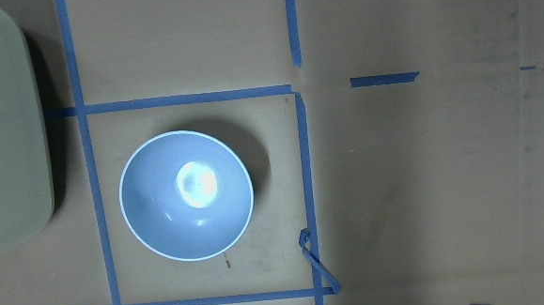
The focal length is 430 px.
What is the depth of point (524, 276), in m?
0.510
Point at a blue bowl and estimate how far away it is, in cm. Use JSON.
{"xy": [184, 186], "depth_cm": 49.2}
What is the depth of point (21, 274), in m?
0.517
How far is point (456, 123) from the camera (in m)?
0.477
